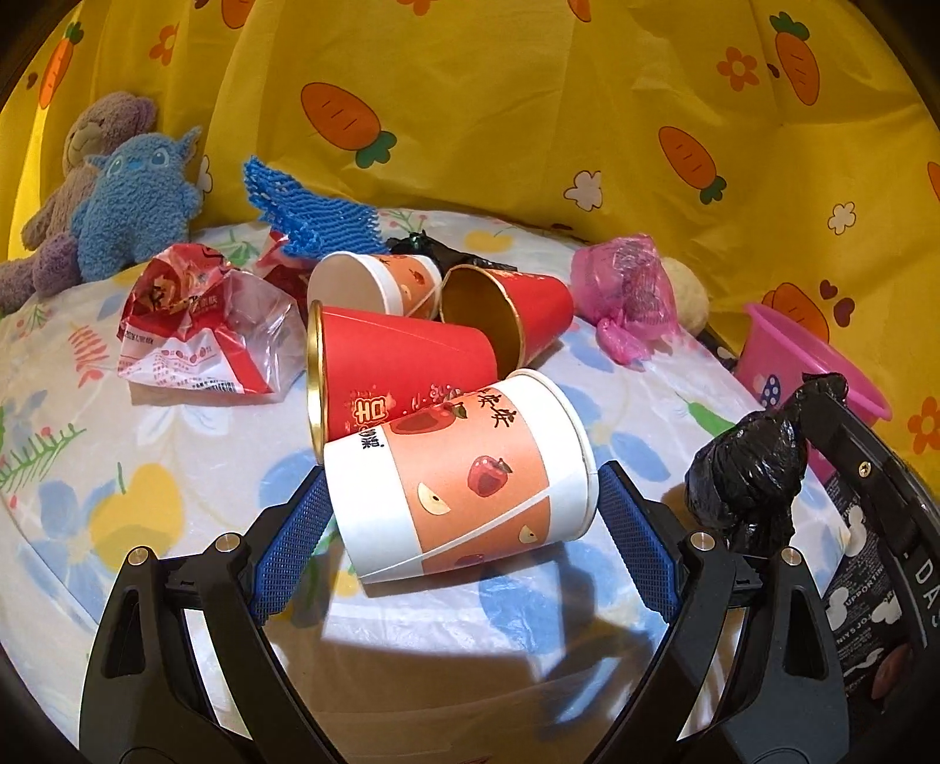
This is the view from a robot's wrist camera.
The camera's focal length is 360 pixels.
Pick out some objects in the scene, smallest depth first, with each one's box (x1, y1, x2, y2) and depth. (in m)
blue mesh net: [251, 471, 333, 625], 0.069 m
blue mesh net: [597, 464, 680, 623], 0.069 m
red paper cup: [307, 301, 497, 463], 0.133 m
red clear plastic wrapper: [118, 244, 306, 400], 0.177 m
blue mesh net: [244, 157, 388, 259], 0.202 m
red paper cup: [441, 264, 574, 379], 0.205 m
black plastic bag: [386, 230, 518, 277], 0.256 m
pink plastic bag: [571, 234, 679, 365], 0.283 m

